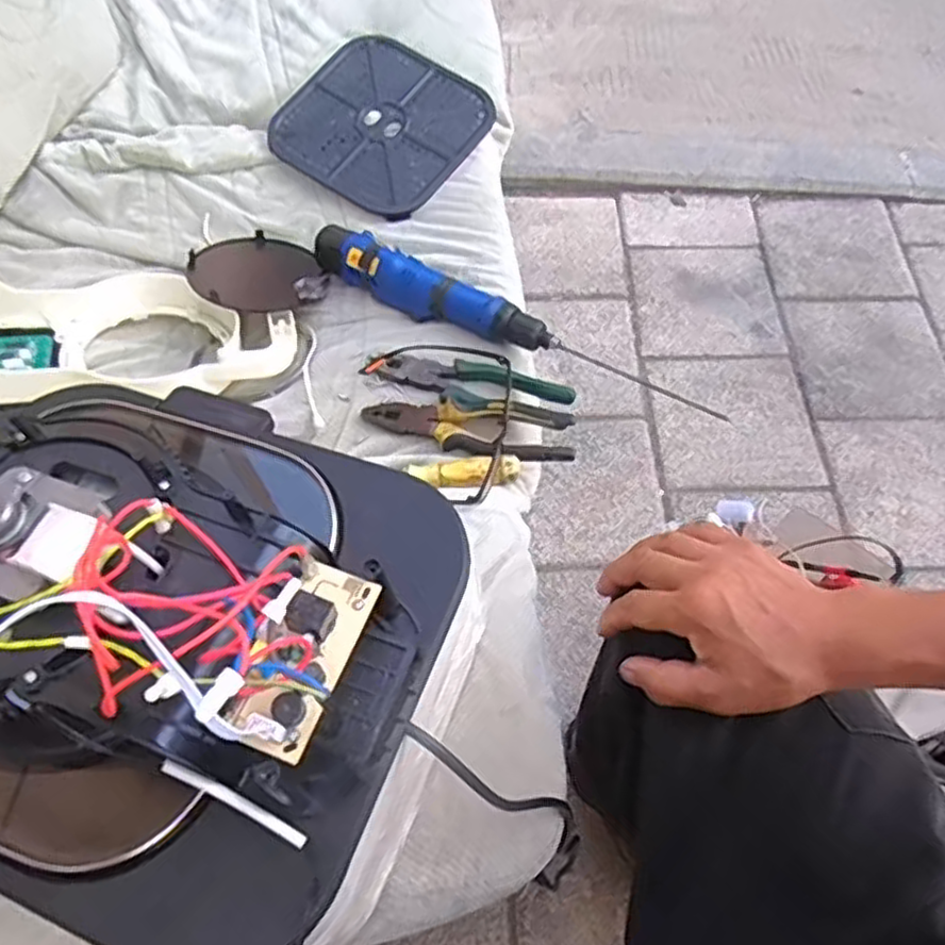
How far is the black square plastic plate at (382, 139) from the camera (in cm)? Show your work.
Edges: (308, 79), (456, 170)
Real size across the view ≈ 20.5 cm
Size in the image = √((456 − 308)² + (170 − 79)²) = 174 px
Focal length ≈ 740 px
Depth = focal length × real size ÷ size in the image = 740 × 20.5 ÷ 174 = 87.2 cm
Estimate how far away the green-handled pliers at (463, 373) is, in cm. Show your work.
Edges: (375, 369), (575, 391)
Real size across the view ≈ 18.9 cm
Size in the image = √((575 − 375)² + (391 − 369)²) = 201 px
Depth = focal length × real size ÷ size in the image = 740 × 18.9 ÷ 201 = 69.6 cm
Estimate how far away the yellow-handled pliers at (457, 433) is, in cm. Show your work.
Edges: (368, 406), (569, 461)
Real size across the view ≈ 19.0 cm
Size in the image = √((569 − 368)² + (461 − 406)²) = 208 px
Depth = focal length × real size ÷ size in the image = 740 × 19.0 ÷ 208 = 67.6 cm
